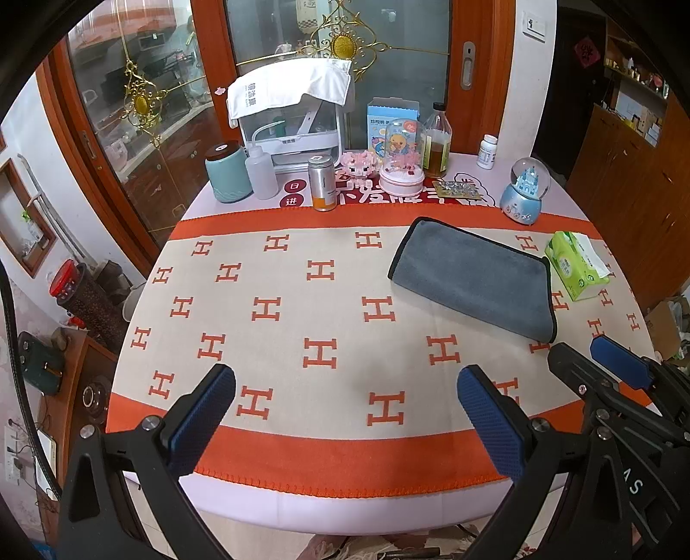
Q: Estimate how far from the lens the point at column 185, row 489 is.
1) 95.4 cm 2) 24.1 cm 3) 47.9 cm
A: 2
Q: I want to know how far the point at column 282, row 106 is from the camera.
1) 46.8 cm 2) 11.9 cm 3) 23.6 cm 4) 6.0 cm
A: 1
Q: Let me check the distance from the point at column 420, row 227 to the point at column 432, row 165.
1) 23.6 cm 2) 50.0 cm
A: 1
Q: How far is it from the point at column 185, row 489 over to the point at column 550, row 379?
1) 115.4 cm 2) 55.9 cm
A: 2
Q: Could you work out the distance between the point at column 282, row 106 and the point at column 264, row 154?
1) 5.7 cm 2) 12.0 cm
A: 2
Q: Tell me: the point at column 264, row 154 or the point at column 550, row 379, which is nearer the camera?
1) the point at column 550, row 379 2) the point at column 264, row 154
A: 1
